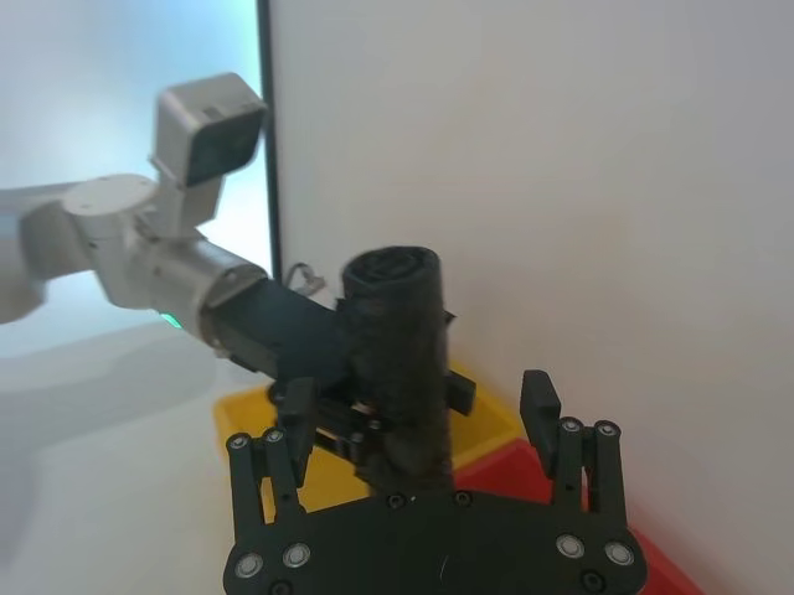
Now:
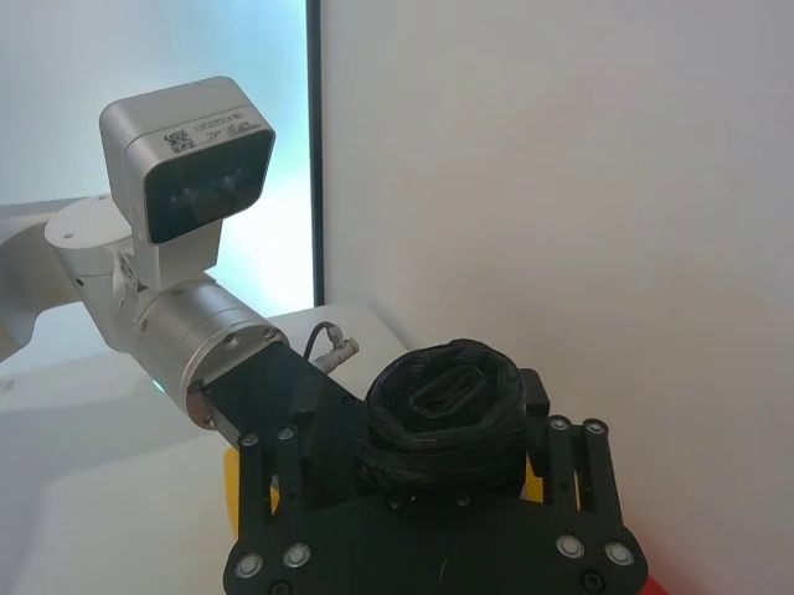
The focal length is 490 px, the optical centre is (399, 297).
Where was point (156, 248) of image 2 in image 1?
[183, 197]
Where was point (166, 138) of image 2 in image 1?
[204, 111]
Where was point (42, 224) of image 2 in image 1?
[57, 200]
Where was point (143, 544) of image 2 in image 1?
[143, 489]
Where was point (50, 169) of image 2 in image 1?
[17, 168]
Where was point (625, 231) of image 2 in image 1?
[533, 193]
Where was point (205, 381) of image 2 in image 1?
[211, 305]
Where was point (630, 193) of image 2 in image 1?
[535, 163]
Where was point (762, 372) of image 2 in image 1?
[631, 289]
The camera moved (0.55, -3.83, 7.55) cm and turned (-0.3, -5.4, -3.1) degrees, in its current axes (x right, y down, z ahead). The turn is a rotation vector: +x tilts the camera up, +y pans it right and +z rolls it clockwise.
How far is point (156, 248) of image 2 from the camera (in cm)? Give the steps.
Same point in image 1: (183, 197)
Lens distortion: small
Corrected for the turn = (183, 197) rotated by (0.3, 5.4, 3.1) degrees = (241, 188)
Parallax in x = 241 - 156 = 85 px
Pixels from centre = 241 - 399 = -158 px
Depth = (focal length * move right - pixels from centre * move ahead) / parallax = (490 * 0.55 - (-158) * 7.55) / 85 = (269.5 - (-1192.9)) / 85 = 1462.4 / 85 = 17.2 cm
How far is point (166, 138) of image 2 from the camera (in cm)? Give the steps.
Same point in image 1: (204, 111)
Lens distortion: small
Corrected for the turn = (204, 111) rotated by (0.3, 5.4, 3.1) degrees = (265, 105)
Parallax in x = 265 - 166 = 99 px
Pixels from centre = 265 - 399 = -134 px
Depth = (focal length * move right - pixels from centre * move ahead) / parallax = (490 * 0.55 - (-134) * 7.55) / 99 = (269.5 - (-1011.7)) / 99 = 1281.2 / 99 = 12.9 cm
